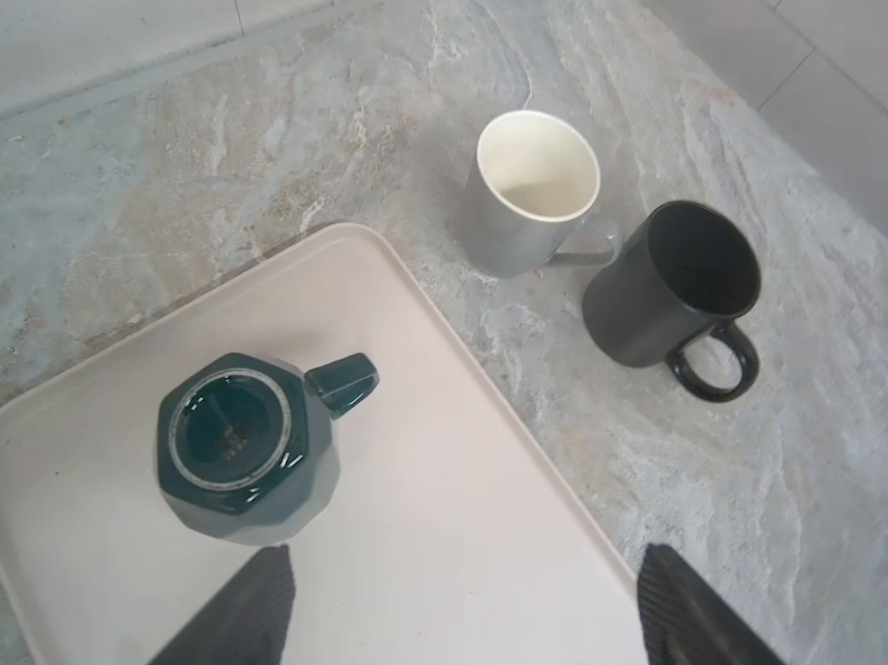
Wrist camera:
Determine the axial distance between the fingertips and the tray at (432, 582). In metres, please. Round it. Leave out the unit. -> 0.12
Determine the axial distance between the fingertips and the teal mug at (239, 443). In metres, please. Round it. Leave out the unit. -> 0.09
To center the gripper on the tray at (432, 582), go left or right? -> left
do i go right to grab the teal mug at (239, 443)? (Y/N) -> N
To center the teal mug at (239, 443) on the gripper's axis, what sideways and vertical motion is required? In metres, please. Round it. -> 0.09 left / 0.06 down
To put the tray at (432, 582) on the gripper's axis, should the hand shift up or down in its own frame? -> down
